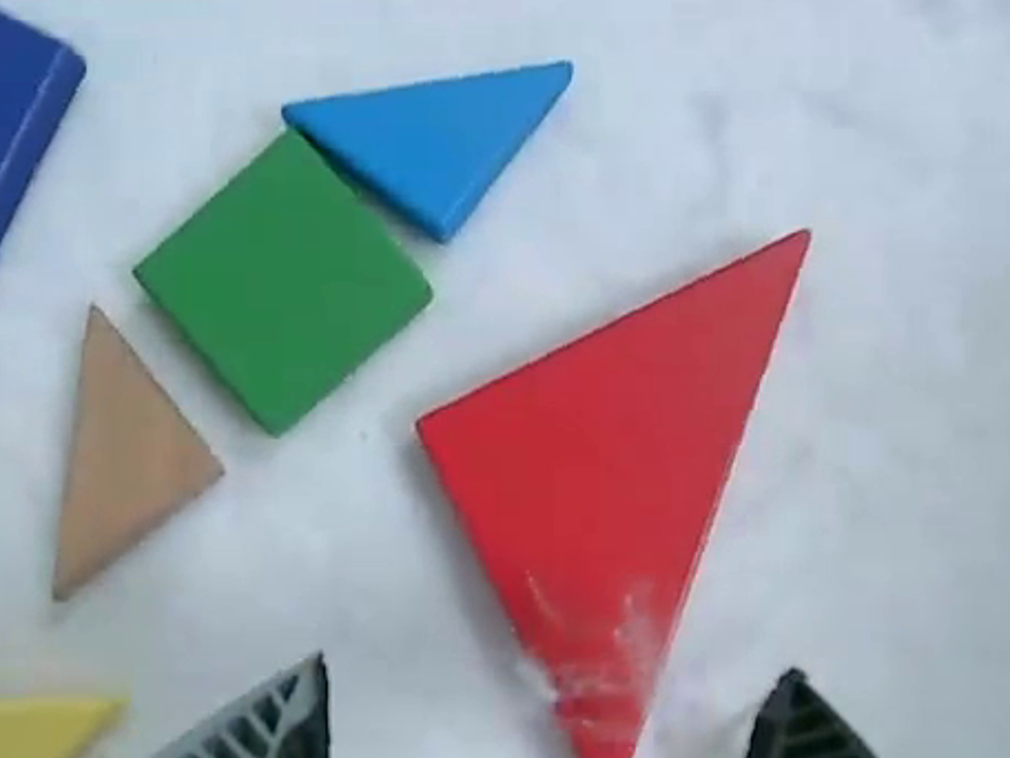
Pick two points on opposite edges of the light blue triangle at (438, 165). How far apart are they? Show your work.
True span ≈ 2.4 cm
Endpoints: (426, 83), (450, 238)
Apparent span = √((450 - 426)² + (238 - 83)²) = 157 px
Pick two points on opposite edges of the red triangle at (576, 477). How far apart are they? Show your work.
True span ≈ 4.8 cm
Endpoints: (417, 423), (711, 523)
Apparent span = √((711 - 417)² + (523 - 423)²) = 311 px
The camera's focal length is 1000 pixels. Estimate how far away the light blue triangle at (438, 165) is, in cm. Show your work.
Distance from the camera = focal length · true span / apparent span = 1000 · 2.4 / 157 = 15.3 cm
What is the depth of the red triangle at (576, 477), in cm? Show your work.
Distance from the camera = focal length · true span / apparent span = 1000 · 4.8 / 311 = 15.4 cm
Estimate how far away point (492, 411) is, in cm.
15.7
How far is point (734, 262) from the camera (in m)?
0.157
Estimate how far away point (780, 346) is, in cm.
15.7
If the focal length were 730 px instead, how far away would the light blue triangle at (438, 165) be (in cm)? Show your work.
Distance from the camera = focal length · true span / apparent span = 730 · 2.4 / 157 = 11.2 cm
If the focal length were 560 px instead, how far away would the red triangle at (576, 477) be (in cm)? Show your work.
Distance from the camera = focal length · true span / apparent span = 560 · 4.8 / 311 = 8.6 cm
